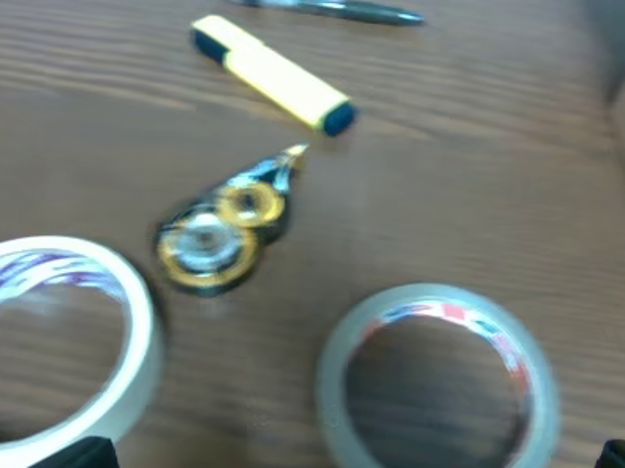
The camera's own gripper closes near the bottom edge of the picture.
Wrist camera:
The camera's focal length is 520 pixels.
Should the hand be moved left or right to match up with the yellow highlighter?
left
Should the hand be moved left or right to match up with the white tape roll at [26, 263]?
left
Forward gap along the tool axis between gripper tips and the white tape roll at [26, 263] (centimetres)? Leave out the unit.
11.9
